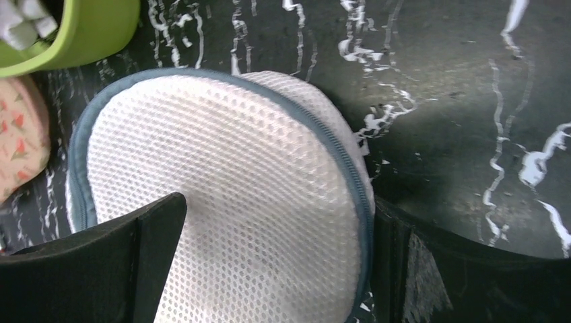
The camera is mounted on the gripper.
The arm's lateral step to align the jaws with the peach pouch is 32.3 centimetres to the left.
